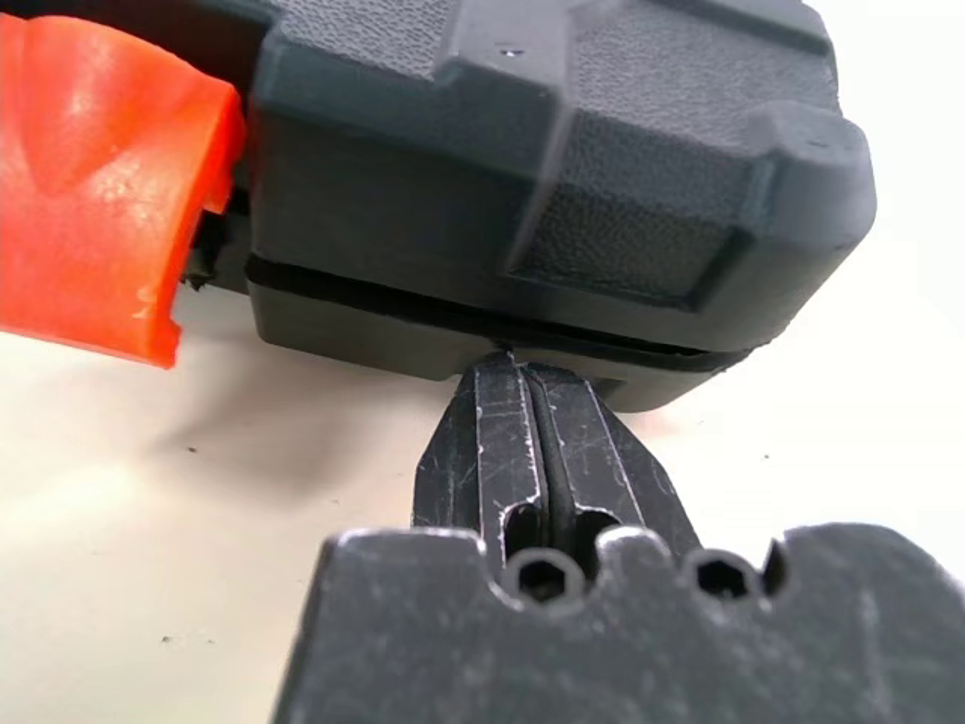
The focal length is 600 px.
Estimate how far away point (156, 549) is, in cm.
9.7
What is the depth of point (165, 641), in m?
0.092
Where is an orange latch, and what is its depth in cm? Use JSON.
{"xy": [106, 211], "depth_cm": 6.4}
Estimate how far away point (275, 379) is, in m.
0.112
